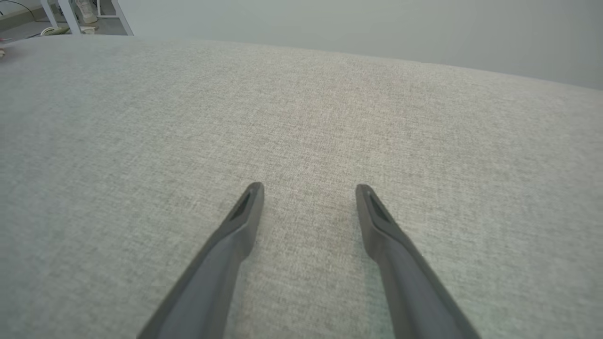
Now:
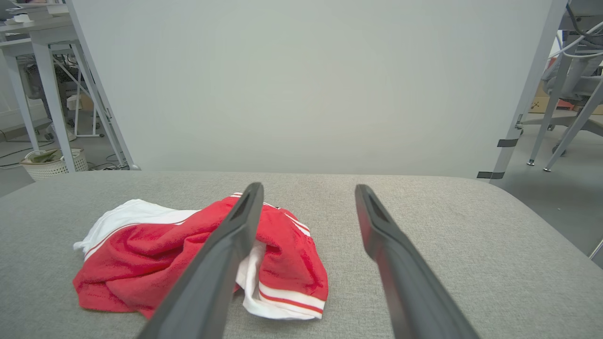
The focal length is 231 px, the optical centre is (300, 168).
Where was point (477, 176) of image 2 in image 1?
out of view
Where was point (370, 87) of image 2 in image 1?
out of view
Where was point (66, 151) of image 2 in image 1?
[73, 25]
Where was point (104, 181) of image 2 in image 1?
[56, 43]
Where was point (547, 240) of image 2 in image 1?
out of view
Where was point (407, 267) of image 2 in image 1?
on the gripper
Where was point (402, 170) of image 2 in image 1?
[517, 76]
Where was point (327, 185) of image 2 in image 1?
[404, 71]
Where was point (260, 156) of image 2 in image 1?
[290, 32]
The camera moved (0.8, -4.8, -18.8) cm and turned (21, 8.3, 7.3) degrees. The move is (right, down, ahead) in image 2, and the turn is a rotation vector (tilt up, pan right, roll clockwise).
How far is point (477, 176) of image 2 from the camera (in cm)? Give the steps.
Match in image 1: out of view, so can't triangulate
Depth by eye ≈ 61.7 cm
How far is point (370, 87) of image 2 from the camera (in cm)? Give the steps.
Match in image 1: out of view, so can't triangulate
Depth by eye ≈ 56.9 cm
